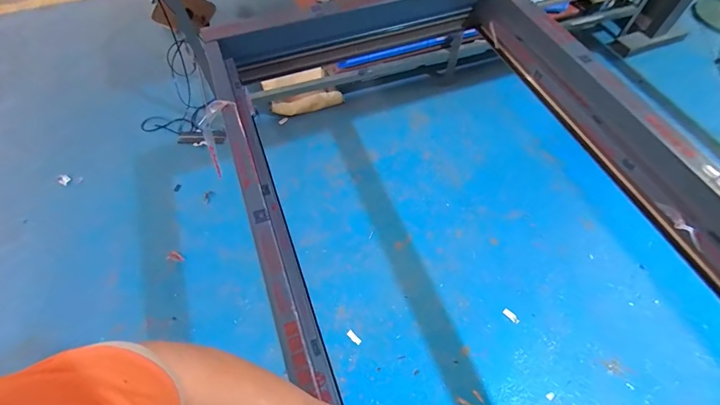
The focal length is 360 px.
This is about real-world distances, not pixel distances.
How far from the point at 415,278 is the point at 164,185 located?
43.77 inches

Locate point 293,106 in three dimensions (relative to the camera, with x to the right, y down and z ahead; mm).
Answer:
(-318, -459, 1733)

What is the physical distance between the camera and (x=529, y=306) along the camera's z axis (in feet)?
4.368

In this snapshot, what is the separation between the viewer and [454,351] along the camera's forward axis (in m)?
1.242

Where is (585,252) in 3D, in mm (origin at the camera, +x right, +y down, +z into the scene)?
(895, 196, 1432)

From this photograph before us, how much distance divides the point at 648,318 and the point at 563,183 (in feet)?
1.907

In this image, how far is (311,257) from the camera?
1420 millimetres

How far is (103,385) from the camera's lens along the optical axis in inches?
9.73

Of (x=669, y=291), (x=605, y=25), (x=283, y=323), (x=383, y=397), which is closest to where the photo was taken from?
(x=283, y=323)

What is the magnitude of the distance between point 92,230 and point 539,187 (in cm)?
188.0

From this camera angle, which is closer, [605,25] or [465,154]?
[465,154]

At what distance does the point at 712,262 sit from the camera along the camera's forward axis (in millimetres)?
616

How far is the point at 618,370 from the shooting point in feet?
3.929

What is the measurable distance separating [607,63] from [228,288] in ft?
7.396

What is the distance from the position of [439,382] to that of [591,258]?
0.779 metres

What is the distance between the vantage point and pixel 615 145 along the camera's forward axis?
72.6 cm

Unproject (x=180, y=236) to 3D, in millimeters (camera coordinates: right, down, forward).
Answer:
(-713, 135, 1434)

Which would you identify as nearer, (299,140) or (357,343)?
(357,343)

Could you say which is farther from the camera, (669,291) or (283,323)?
(669,291)

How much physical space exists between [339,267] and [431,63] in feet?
3.704

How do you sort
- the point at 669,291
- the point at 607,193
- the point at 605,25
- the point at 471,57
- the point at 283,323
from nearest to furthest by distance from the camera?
1. the point at 283,323
2. the point at 669,291
3. the point at 607,193
4. the point at 471,57
5. the point at 605,25

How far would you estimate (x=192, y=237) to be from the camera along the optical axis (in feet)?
4.742

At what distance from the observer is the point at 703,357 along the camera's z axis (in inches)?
48.91
